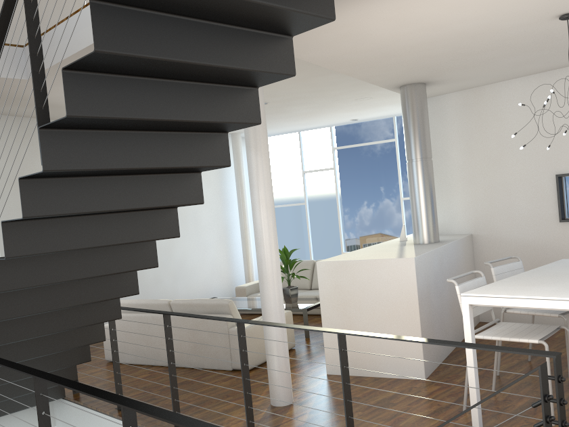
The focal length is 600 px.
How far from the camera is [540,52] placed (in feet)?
14.1

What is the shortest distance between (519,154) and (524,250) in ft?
2.81

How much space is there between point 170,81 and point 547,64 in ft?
11.6

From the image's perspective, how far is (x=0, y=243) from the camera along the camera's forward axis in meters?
5.67

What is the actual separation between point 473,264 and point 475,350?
2.64m

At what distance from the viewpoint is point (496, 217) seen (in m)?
5.49

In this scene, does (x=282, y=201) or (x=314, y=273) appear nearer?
(x=314, y=273)

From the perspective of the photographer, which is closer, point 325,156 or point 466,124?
point 466,124

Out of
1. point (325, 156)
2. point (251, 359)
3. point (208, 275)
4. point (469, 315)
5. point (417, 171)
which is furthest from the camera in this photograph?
point (325, 156)

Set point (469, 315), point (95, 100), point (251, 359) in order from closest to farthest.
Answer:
point (95, 100) < point (469, 315) < point (251, 359)

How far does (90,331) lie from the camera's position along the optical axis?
3.92 m

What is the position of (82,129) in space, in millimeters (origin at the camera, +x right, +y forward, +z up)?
(-805, 2402, 334)

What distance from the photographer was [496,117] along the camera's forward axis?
17.8ft

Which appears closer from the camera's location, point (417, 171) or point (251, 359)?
point (251, 359)

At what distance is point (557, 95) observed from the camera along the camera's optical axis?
5.03m

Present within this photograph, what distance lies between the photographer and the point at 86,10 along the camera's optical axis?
3.80 metres

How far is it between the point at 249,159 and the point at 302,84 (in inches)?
82.1

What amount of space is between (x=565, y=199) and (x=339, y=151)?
438 cm

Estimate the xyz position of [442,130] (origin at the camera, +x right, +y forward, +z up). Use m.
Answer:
(1.54, 5.82, 0.80)

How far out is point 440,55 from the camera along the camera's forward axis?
13.5ft

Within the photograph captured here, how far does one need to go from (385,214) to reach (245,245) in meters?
2.12

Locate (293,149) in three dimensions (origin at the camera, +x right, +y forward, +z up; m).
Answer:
(0.15, 9.50, 1.02)

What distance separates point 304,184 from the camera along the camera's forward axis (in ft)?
30.9
